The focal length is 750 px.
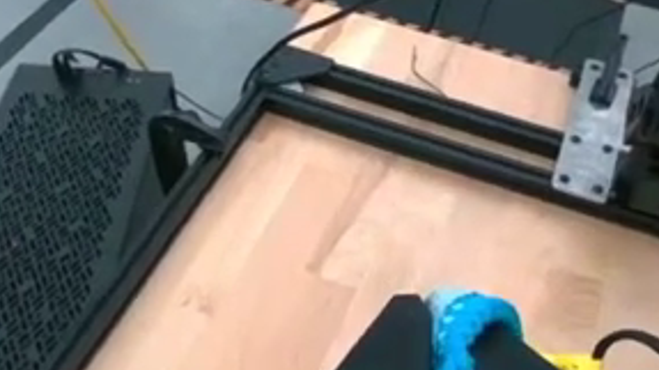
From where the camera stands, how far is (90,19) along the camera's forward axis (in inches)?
84.96

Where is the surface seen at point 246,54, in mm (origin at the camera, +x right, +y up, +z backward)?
(-228, 364, -2096)

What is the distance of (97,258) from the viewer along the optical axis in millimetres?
943

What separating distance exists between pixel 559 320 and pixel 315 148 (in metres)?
0.269

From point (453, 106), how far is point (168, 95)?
0.562m

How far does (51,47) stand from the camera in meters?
2.076

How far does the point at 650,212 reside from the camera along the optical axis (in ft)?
2.086

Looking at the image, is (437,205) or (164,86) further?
(164,86)

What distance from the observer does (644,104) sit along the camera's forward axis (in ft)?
1.982

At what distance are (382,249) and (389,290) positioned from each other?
1.64 inches

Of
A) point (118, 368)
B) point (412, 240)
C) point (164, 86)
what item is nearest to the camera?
point (118, 368)

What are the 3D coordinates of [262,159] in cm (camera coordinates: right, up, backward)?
(-6.0, 2.3, -68.9)

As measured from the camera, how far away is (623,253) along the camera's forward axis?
2.061 ft

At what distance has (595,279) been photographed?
61.1 centimetres

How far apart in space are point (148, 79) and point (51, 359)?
69.5 centimetres

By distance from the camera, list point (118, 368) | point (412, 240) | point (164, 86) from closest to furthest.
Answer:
point (118, 368), point (412, 240), point (164, 86)

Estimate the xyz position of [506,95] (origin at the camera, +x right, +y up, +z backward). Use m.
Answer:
(0.180, 0.091, -0.750)

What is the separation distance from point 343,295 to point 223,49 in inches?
63.39

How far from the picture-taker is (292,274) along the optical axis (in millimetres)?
608

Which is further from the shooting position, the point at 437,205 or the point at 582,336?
the point at 437,205

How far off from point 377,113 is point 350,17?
0.161 m

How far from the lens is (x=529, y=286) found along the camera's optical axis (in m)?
0.605

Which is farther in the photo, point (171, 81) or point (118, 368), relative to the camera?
point (171, 81)
